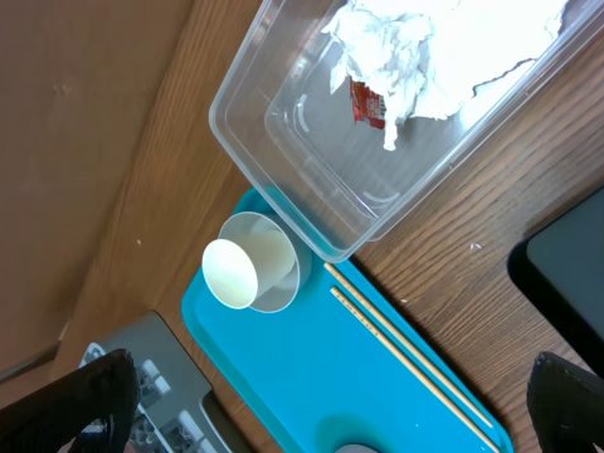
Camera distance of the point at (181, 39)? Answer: approx. 52.6 centimetres
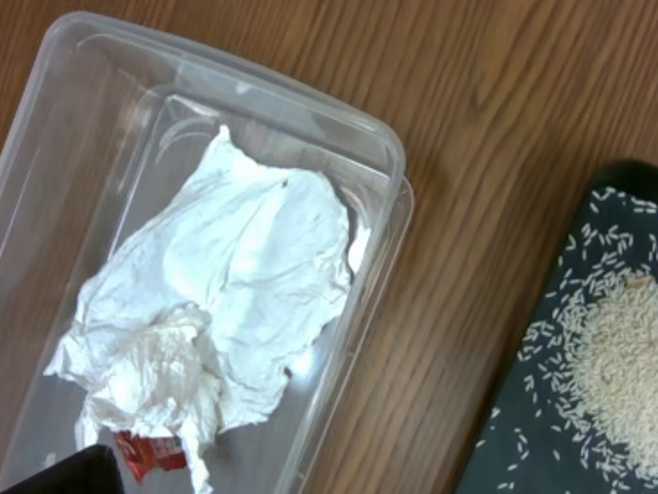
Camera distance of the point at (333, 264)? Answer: approx. 35.8 centimetres
